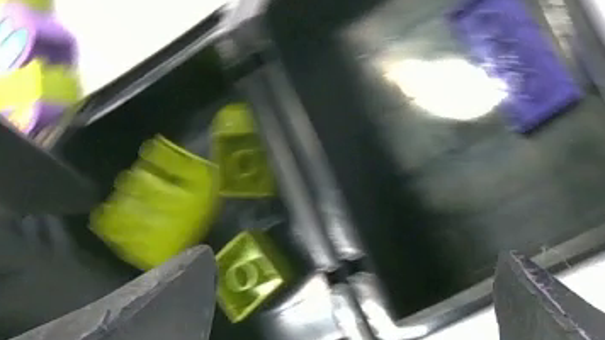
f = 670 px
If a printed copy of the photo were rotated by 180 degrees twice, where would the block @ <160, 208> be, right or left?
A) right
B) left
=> B) left
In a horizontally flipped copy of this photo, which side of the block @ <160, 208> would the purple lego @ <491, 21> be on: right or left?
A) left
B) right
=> A) left
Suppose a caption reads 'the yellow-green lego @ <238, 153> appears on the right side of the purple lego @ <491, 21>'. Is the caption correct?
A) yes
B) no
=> B) no
